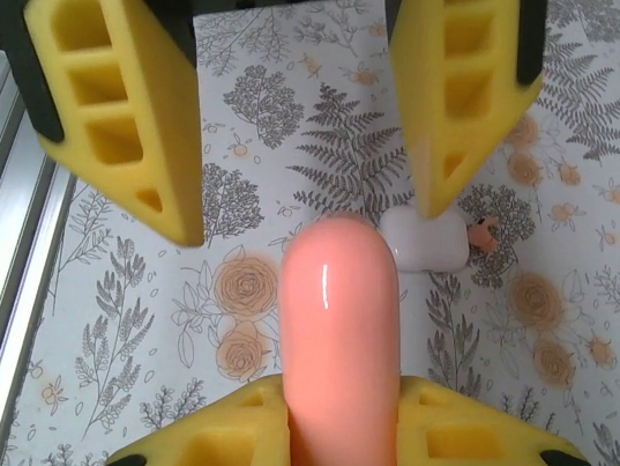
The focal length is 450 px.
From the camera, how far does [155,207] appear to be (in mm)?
105

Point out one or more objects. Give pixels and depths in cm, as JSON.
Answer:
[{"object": "floral table", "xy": [610, 334], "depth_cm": 29.8}, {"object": "tiny white orange-tipped earbud", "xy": [484, 230], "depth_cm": 30.2}]

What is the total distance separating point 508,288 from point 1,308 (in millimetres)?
312

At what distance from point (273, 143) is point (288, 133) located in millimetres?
15

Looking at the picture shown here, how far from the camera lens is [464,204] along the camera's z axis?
0.325 metres

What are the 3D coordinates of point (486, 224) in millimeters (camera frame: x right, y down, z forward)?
(123, -6, 307)

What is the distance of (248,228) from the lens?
0.975 feet

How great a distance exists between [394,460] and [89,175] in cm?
8.5

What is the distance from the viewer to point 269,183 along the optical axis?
31.2 centimetres

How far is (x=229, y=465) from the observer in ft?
0.202

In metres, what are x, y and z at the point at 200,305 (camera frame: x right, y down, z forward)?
(-0.065, 0.043, 0.274)

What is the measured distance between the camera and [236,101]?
0.336 meters

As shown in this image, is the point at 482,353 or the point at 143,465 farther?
the point at 482,353

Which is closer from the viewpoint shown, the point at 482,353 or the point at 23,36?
the point at 23,36

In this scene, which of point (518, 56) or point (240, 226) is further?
point (240, 226)

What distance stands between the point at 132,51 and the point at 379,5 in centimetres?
36.3

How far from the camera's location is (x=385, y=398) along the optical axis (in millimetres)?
75

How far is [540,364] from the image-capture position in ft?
0.931
